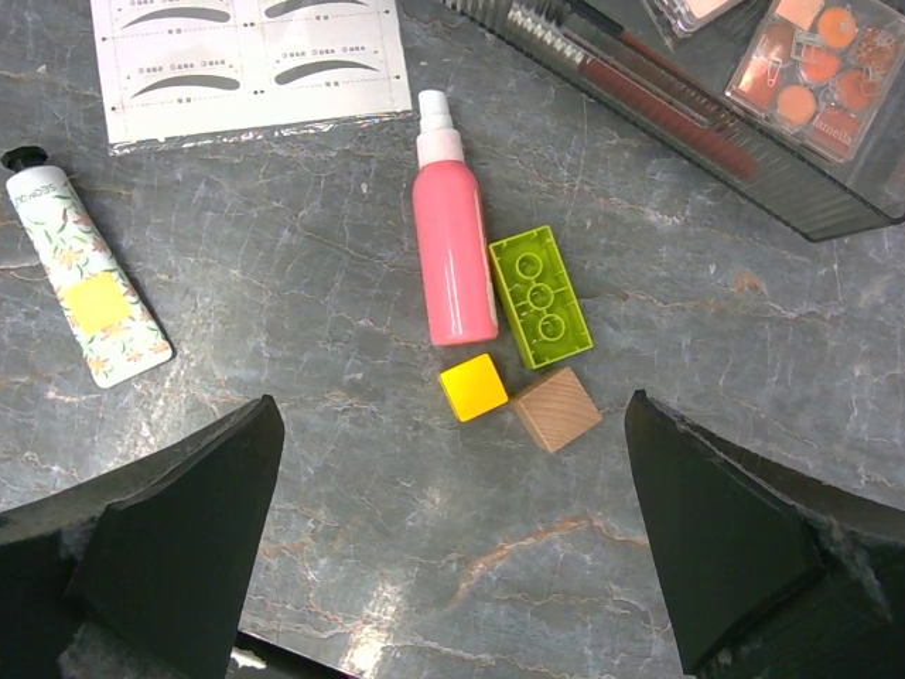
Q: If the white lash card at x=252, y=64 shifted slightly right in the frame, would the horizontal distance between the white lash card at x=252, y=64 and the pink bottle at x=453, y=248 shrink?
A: yes
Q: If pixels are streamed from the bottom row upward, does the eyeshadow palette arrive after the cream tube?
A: yes
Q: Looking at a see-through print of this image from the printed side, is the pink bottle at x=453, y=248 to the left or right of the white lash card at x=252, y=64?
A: right
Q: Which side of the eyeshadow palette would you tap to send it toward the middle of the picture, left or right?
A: right
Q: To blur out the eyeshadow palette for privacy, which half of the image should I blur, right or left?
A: right
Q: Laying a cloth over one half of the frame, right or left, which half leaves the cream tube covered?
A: left
